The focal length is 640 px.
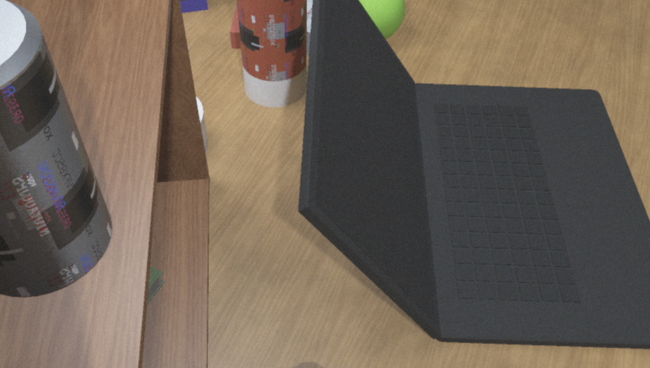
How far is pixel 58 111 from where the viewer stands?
247 mm

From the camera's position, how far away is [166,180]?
2.188ft

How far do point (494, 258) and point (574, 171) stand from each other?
0.157 metres

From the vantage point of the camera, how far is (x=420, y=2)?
0.911 m

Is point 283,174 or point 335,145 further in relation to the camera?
point 283,174

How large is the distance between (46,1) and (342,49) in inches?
10.02

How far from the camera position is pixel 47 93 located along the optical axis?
0.237 meters

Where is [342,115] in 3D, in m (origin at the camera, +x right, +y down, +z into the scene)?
(0.015, -0.057, 0.533)

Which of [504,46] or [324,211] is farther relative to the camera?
[504,46]

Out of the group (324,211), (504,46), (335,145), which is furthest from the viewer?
(504,46)

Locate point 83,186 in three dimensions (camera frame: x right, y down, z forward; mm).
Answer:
(-104, 1, 276)

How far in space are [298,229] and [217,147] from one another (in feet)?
0.482

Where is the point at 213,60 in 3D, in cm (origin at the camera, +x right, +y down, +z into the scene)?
(-14.3, -15.8, 81.4)

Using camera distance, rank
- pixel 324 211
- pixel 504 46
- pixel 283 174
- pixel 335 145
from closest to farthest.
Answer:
1. pixel 324 211
2. pixel 335 145
3. pixel 283 174
4. pixel 504 46

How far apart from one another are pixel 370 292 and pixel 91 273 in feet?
1.096

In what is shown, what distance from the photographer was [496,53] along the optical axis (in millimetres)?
838

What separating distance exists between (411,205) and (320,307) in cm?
12.8

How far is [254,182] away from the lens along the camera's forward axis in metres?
0.681

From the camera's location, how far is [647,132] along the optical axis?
2.449 feet

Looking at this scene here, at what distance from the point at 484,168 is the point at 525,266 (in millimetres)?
126

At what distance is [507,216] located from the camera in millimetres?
642

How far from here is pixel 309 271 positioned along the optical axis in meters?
0.609
